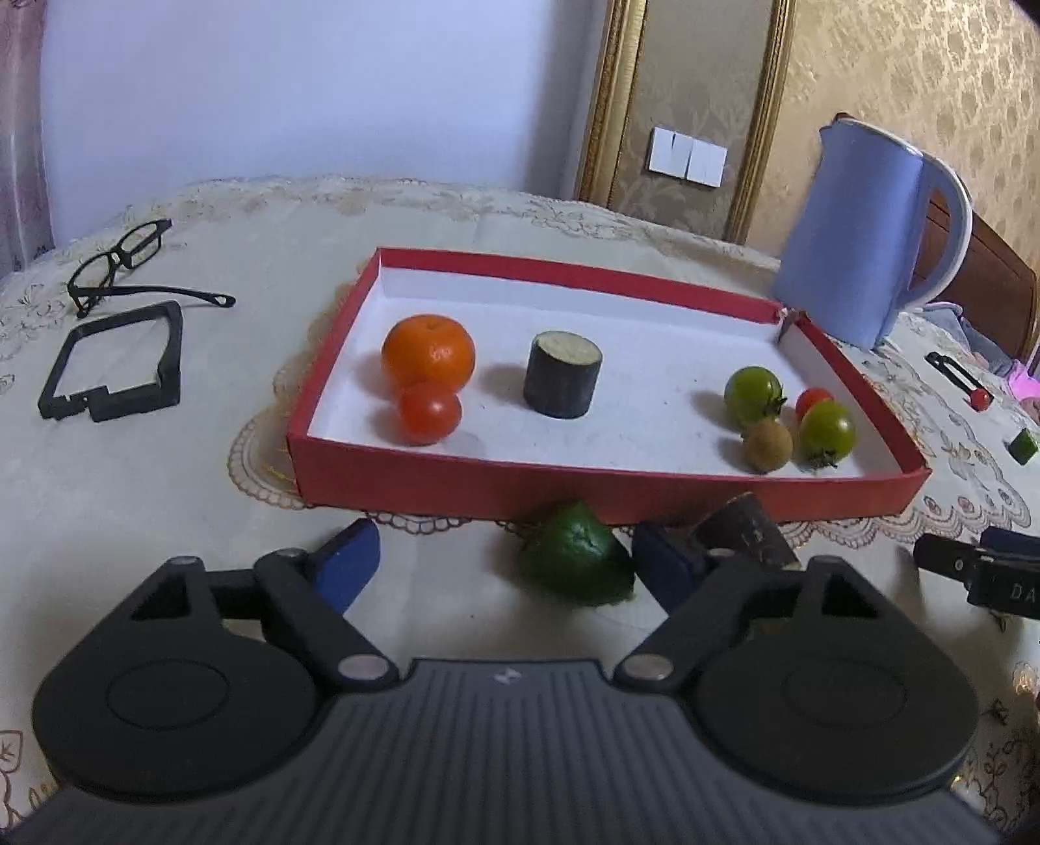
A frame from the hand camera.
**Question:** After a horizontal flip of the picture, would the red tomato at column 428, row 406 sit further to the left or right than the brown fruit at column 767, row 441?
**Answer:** right

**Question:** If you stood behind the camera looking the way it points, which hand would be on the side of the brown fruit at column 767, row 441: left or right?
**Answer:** right

